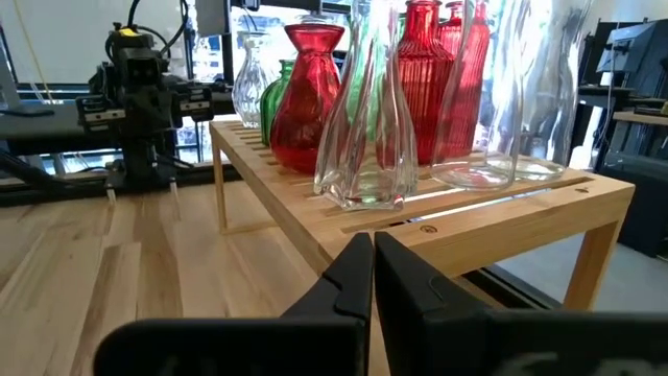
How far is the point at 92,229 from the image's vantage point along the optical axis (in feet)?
1.670

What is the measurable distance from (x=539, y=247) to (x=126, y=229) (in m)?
0.543

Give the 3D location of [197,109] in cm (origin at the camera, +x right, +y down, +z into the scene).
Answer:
(-23.5, -13.1, 55.4)

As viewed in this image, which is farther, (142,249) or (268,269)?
(142,249)

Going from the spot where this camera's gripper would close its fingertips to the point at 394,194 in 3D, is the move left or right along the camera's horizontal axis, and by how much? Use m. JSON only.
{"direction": "right", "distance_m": 0.020}

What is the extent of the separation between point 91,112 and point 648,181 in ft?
10.007

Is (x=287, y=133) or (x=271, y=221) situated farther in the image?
(x=271, y=221)

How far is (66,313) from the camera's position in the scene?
34.0cm

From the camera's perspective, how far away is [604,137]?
3226 mm

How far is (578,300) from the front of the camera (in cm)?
29.1

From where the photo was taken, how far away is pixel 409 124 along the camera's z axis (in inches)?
7.61

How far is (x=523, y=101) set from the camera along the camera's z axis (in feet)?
0.804

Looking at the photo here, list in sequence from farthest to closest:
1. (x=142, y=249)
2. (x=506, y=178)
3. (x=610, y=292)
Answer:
(x=610, y=292), (x=142, y=249), (x=506, y=178)

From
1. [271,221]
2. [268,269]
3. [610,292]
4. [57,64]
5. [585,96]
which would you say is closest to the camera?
[268,269]

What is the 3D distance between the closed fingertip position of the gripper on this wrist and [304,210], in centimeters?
9.2

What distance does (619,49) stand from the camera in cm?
311.0

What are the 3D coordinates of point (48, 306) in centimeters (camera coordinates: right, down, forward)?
(-30.6, 12.3, 35.0)

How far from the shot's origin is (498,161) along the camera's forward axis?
253 mm

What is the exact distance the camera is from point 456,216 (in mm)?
188

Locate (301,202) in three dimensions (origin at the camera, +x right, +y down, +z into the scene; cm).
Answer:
(-2.4, 0.8, 20.7)

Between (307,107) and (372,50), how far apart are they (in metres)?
0.078

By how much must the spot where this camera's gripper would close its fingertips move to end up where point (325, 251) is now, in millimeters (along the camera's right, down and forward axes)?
(-18, 10, 45)

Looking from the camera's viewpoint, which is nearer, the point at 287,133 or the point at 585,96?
the point at 287,133

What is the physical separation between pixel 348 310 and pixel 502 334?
3.0cm

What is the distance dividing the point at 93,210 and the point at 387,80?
59.7 cm

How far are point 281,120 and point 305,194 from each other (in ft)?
0.222

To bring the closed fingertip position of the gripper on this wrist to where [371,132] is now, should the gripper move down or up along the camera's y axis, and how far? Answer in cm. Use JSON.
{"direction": "up", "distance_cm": 4.9}
